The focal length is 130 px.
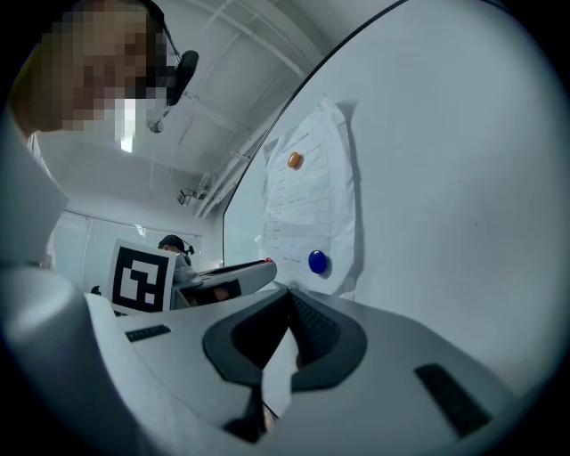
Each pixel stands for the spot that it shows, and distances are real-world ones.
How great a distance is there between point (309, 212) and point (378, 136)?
126 mm

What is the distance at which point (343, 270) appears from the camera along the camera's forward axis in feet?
0.439

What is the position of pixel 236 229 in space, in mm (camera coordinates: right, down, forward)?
(-193, 13, 495)

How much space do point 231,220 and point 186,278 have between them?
1.628 ft

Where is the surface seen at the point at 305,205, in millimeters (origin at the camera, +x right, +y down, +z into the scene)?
(27, -31, 197)

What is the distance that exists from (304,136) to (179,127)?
288.3cm

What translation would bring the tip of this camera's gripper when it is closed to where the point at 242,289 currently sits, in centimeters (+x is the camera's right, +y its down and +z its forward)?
(-4.4, 2.1, 3.7)

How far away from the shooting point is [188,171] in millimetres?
2688

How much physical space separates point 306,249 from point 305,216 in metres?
0.047

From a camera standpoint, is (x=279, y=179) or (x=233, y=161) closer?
(x=279, y=179)

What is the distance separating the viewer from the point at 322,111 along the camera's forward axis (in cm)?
17.1

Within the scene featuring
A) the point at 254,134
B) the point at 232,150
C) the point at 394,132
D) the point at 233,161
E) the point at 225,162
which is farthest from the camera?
the point at 225,162

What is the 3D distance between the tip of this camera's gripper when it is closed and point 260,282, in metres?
0.067

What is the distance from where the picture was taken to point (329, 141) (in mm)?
162

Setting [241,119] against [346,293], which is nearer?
[346,293]

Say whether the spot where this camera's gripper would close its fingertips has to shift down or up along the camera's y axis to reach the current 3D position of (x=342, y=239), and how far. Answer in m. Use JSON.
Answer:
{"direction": "up", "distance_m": 0.039}

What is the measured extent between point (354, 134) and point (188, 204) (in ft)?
11.947

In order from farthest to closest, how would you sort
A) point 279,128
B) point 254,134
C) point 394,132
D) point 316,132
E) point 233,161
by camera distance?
point 233,161
point 254,134
point 279,128
point 316,132
point 394,132

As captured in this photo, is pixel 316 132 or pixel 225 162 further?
pixel 225 162

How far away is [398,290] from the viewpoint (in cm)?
8.9

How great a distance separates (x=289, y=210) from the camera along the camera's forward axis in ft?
0.745

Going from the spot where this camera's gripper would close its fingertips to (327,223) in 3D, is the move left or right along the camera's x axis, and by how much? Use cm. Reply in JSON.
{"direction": "right", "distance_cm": 5.6}

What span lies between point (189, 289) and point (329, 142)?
23.8 centimetres

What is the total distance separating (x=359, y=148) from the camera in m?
0.130

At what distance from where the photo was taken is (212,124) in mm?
1816

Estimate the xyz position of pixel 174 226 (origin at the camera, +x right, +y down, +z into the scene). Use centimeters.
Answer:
(-250.4, 1.5, 247.9)

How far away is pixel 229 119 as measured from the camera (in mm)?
1779
